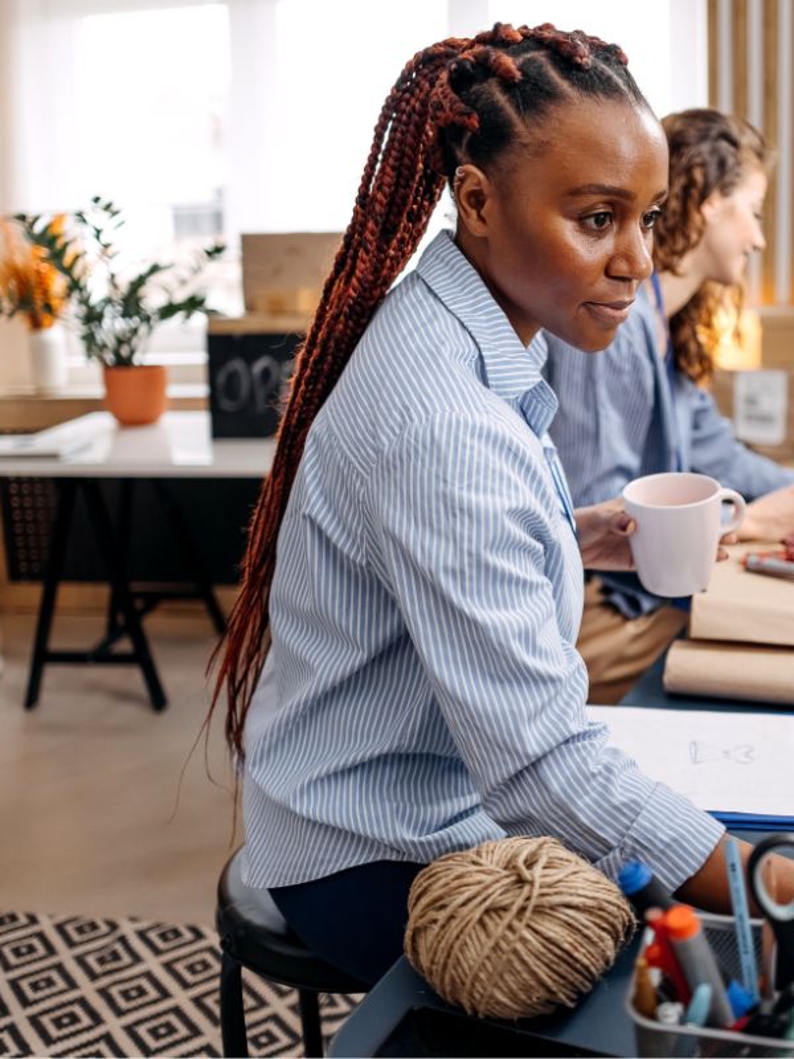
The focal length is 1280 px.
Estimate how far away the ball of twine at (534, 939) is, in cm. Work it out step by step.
Edge pixels: (405, 925), (636, 925)
Physical size across the view ≈ 14.4 cm
Apparent size = 636 − 405 = 231 px
Depth = focal length × physical size / apparent size = 1280 × 14.4 / 231 = 79.8 cm
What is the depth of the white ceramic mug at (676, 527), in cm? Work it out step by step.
Edge pixels: (684, 472), (684, 598)
Physical size across the view ≈ 13.4 cm
Apparent size = 598 − 472 = 126 px
Depth = focal length × physical size / apparent size = 1280 × 13.4 / 126 = 136.1 cm
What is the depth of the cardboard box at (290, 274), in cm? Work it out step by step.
Edge pixels: (240, 239), (341, 239)
Physical size across the view ≈ 29.5 cm
Apparent size = 341 − 240 = 101 px
Depth = focal length × physical size / apparent size = 1280 × 29.5 / 101 = 373.9 cm
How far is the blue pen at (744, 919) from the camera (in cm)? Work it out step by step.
Edge pixels: (731, 837), (753, 1003)
Physical size across the view ≈ 9.2 cm
Apparent size = √((753 − 731)² + (1003 − 837)²) = 167 px
Depth = focal length × physical size / apparent size = 1280 × 9.2 / 167 = 70.5 cm
